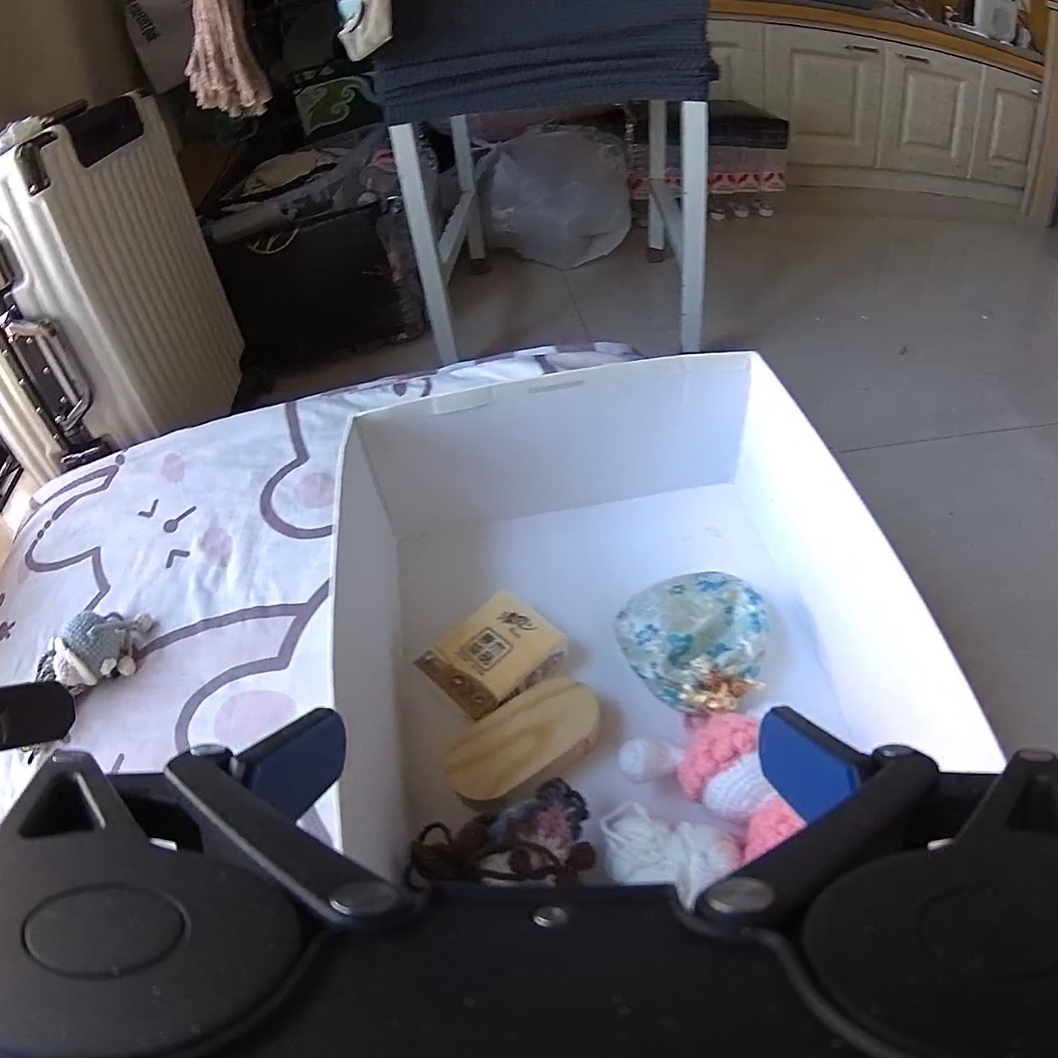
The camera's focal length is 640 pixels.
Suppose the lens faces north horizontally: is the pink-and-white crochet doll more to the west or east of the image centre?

East

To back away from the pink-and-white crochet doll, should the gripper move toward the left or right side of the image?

Left

